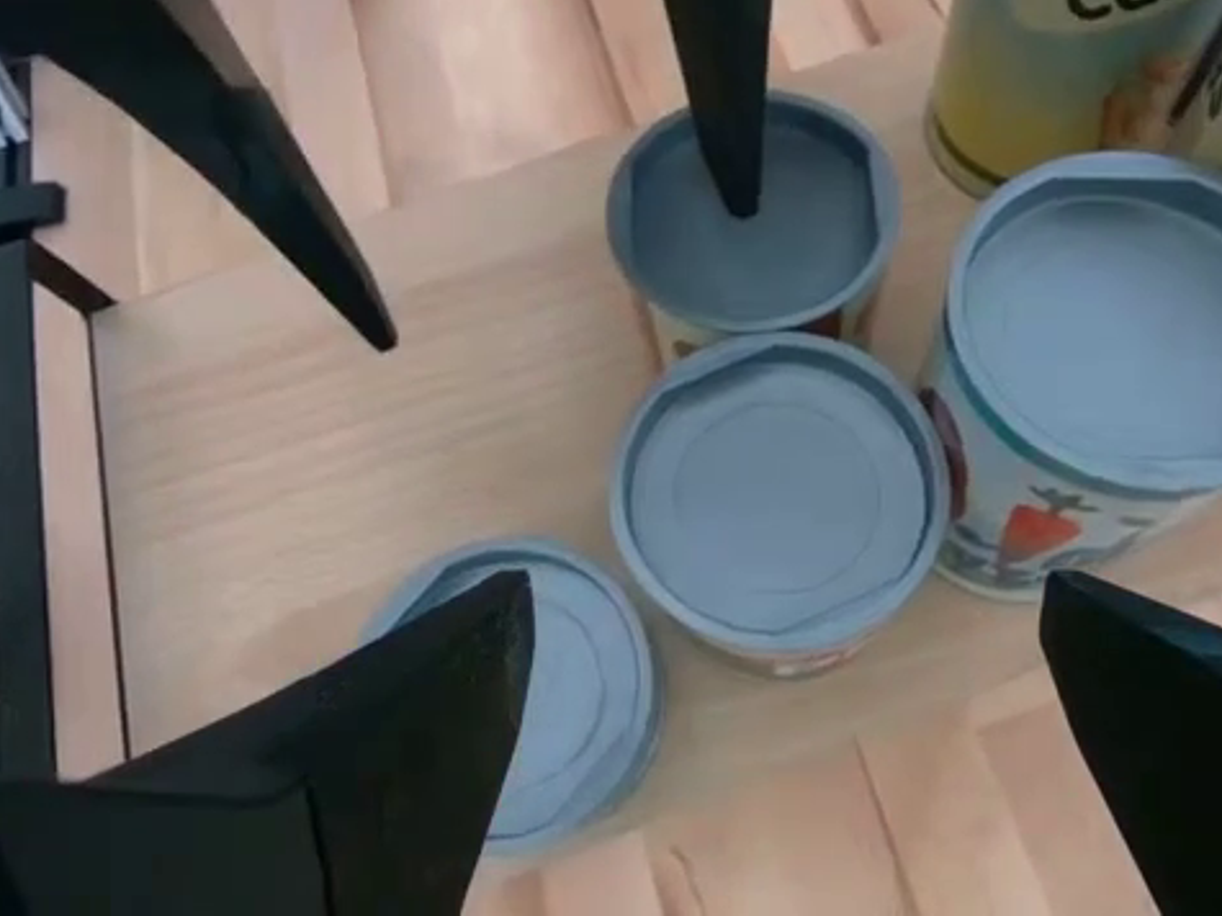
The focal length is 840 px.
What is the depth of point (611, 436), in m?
0.227
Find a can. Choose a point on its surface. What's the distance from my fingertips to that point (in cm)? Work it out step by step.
Where the fingertips would meet: at (802, 599), depth ≈ 10.9 cm
Can: at (780, 508), depth ≈ 16.3 cm
Ahead = object depth - fingertip depth = 16.3 - 10.9 = 5.4 cm
Right of the fingertips ≈ 0.1 cm
Down from the fingertips ≈ -0.8 cm
Distance = sqrt(ahead^2 + right^2 + down^2) = sqrt(5.4^2 + 0.1^2 + (-0.8)^2) = 5.5 cm
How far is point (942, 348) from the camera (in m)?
0.147
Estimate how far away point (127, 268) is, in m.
0.440
